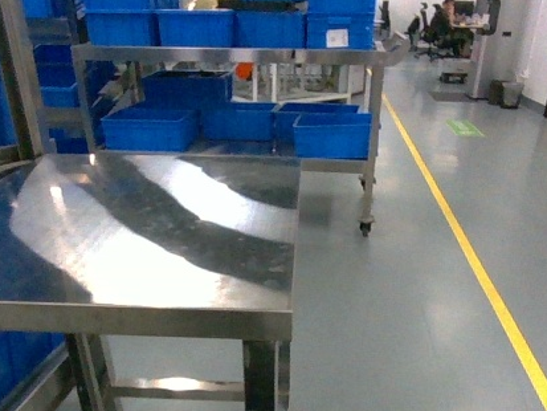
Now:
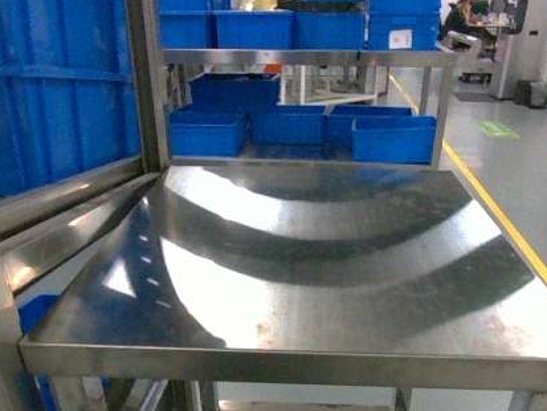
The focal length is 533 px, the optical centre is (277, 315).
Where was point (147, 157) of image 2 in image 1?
[22, 145]
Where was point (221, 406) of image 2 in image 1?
[118, 382]
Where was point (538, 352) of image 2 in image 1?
[241, 305]
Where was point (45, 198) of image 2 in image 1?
out of view
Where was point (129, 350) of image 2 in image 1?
out of view
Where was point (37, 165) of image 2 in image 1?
out of view
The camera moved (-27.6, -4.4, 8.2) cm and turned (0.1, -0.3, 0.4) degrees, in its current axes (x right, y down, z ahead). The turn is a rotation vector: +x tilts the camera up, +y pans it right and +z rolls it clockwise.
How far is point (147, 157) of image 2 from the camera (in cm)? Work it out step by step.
In image 1: (22, 145)
Lens distortion: small
With the camera's turn undone = (22, 145) rotated by (-0.1, 0.3, -0.4) degrees = (24, 148)
Parallax in x = 24 - 147 = -123 px
Pixels from centre = 24 - 277 = -253 px
Depth = (focal length * move right - pixels from centre * move ahead) / parallax = (533 * (-27.6) - (-253) * 8.2) / (-123) = (-14710.8 - (-2074.6)) / (-123) = -12636.2 / (-123) = 102.7 cm
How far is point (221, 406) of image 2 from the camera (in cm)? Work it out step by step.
In image 1: (118, 382)
Lens distortion: small
With the camera's turn undone = (118, 382) rotated by (-0.1, 0.3, -0.4) degrees = (121, 384)
Parallax in x = 121 - 221 = -100 px
Pixels from centre = 121 - 277 = -156 px
Depth = (focal length * move right - pixels from centre * move ahead) / parallax = (533 * (-27.6) - (-156) * 8.2) / (-100) = (-14710.8 - (-1279.2)) / (-100) = -13431.6 / (-100) = 134.3 cm
